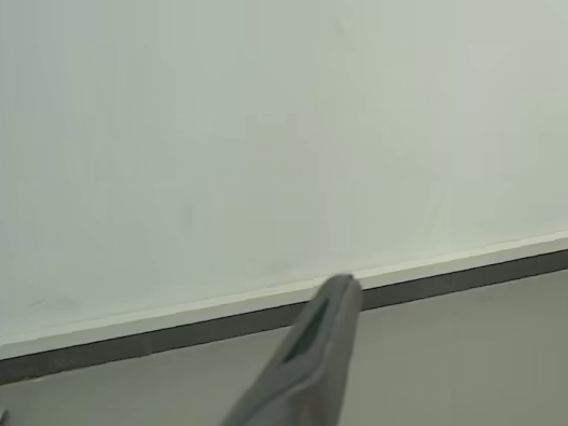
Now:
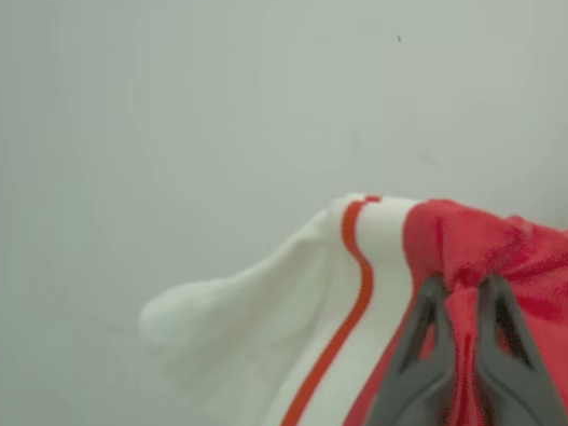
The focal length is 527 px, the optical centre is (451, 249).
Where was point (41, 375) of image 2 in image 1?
[238, 65]
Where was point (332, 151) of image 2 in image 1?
out of view
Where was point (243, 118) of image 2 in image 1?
out of view
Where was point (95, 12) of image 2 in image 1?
out of view
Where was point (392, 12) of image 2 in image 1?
out of view
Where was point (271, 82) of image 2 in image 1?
out of view
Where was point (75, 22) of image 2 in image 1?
out of view
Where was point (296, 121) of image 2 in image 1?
out of view
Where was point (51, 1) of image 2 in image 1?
out of view
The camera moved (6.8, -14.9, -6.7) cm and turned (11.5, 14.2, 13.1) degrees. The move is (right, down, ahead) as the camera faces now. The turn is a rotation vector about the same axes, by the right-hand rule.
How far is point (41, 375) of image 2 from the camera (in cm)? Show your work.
In image 1: (238, 65)
Lens distortion: too large to triangulate
Estimated depth ≈ 53.3 cm
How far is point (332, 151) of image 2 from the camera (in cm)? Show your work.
In image 1: out of view, so can't triangulate
Estimated depth ≈ 63.8 cm
